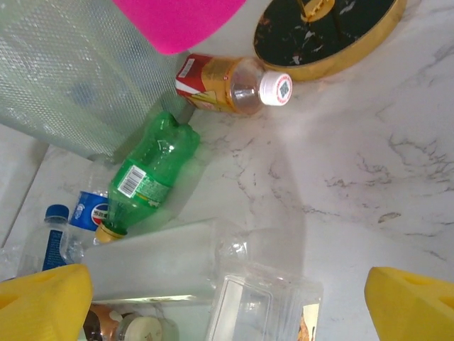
For alignment with the green bottle at pixel <140, 186>, is a left correction of the hand required?
1) No
2) Yes
2) Yes

How far forward must the end effector still travel before its fingertips draw level with the squarish bottle at pixel <228, 84>?
1) 21.0 centimetres
2) 10.5 centimetres
1) 21.0 centimetres

if the hand moves 40 centimetres straight ahead, does it still fall short of the green bottle at pixel <140, 186>
1) No
2) Yes
1) No

up or down in the cam view to aim at the squarish bottle at pixel <228, 84>
1) up
2) down
1) up

